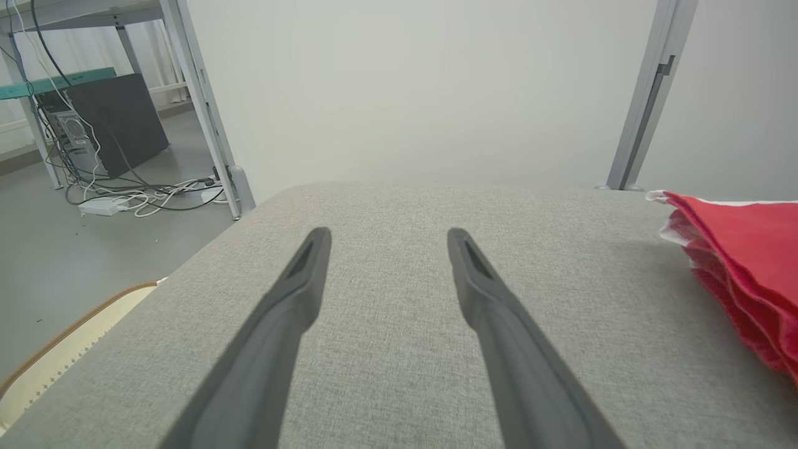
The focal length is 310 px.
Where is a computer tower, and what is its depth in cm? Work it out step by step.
Location: (112, 101)
Endpoints: (87, 83), (123, 173)
Size in pixels = sqrt((123 - 87)^2 + (173 - 83)^2) = 97 px
Actual size ≈ 46.3 cm
Distance = focal length * actual size / size in pixels = 310 * 46.3 / 97 = 148.0 cm
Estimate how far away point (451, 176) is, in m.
0.768
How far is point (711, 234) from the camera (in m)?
0.196
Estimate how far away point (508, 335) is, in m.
0.067
